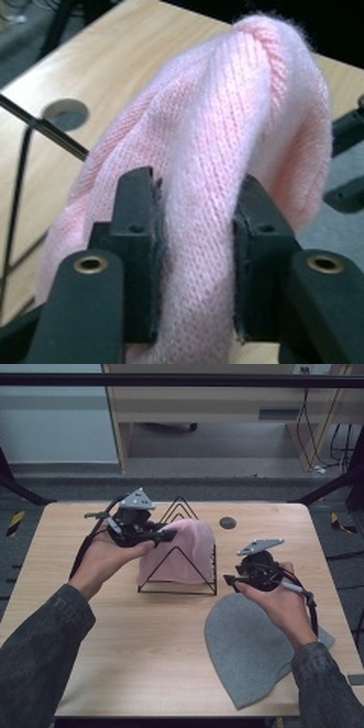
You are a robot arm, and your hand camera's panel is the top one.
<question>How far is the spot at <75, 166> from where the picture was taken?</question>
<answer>14.5in</answer>
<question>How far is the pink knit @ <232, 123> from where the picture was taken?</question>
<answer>3.8in</answer>
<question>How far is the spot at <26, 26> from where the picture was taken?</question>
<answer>59.7in</answer>
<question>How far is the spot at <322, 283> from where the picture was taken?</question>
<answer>2.7in</answer>
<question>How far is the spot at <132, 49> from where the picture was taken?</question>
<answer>19.1in</answer>
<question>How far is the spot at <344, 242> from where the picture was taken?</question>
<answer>13.3in</answer>
